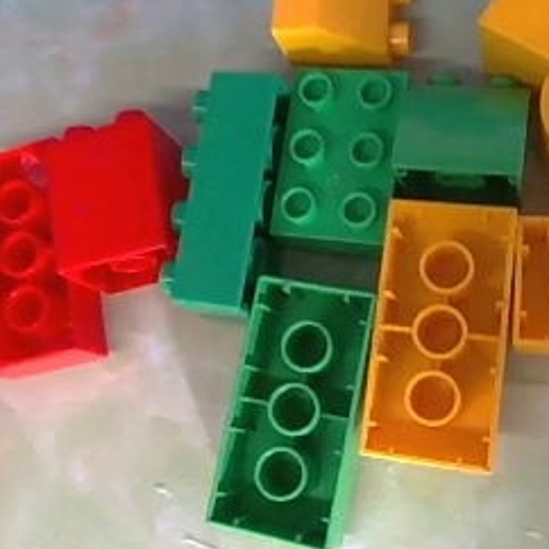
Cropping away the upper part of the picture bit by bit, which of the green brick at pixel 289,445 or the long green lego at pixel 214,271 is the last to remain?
The green brick.

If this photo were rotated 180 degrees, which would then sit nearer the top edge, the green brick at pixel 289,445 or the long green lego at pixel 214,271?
The green brick.

